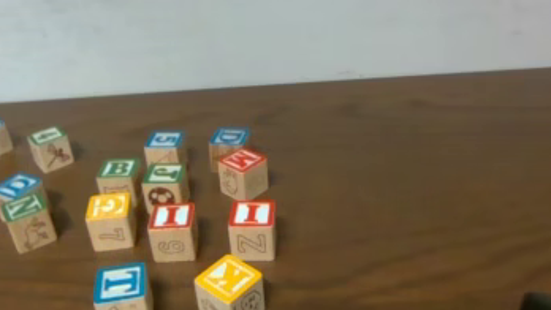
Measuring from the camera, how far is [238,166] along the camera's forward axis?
0.411m

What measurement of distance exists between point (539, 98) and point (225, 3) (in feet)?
1.159

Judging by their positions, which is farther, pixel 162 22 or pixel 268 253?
pixel 162 22

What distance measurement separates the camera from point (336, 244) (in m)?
0.372

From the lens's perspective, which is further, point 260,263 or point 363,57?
point 363,57

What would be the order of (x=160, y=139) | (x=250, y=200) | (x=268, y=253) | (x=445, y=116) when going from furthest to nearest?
(x=445, y=116), (x=160, y=139), (x=250, y=200), (x=268, y=253)

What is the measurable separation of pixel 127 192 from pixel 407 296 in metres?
0.225

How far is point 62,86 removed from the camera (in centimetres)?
61.4

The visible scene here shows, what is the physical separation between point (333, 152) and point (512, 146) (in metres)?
0.161

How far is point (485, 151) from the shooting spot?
0.474 meters

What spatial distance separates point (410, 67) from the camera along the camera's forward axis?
2.066 ft

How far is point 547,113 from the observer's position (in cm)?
53.4

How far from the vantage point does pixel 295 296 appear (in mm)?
329

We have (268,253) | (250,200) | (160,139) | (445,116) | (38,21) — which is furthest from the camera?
(38,21)

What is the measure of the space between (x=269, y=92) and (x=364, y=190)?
0.221 m

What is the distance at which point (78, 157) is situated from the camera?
49.4cm

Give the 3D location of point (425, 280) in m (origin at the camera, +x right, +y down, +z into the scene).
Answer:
(0.096, 0.082, 0.339)

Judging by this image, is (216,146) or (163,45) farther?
(163,45)

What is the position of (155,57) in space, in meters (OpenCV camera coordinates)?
(-0.143, -0.115, 0.604)

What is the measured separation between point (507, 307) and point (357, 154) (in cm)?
19.9

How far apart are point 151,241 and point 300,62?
13.28 inches

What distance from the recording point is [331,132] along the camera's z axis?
51.9 cm

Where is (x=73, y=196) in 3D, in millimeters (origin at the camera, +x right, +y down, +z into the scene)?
(-175, 36, 434)
